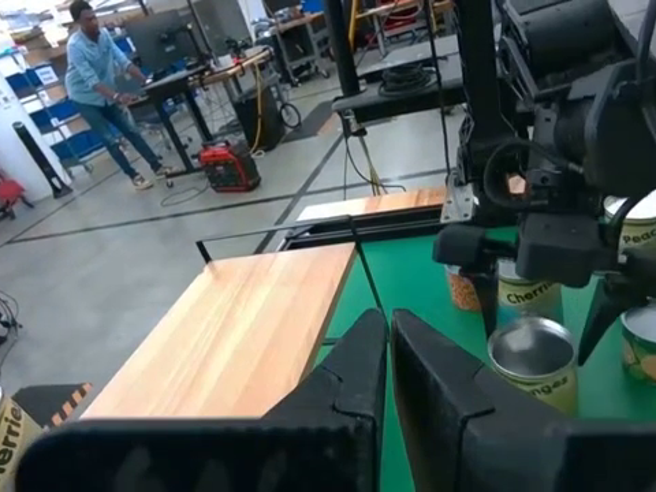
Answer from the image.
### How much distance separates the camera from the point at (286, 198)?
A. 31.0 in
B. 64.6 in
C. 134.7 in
C.

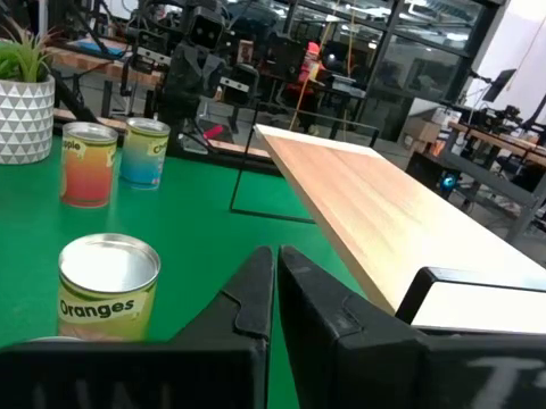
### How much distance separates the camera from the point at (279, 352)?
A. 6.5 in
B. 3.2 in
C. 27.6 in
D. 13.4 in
D.

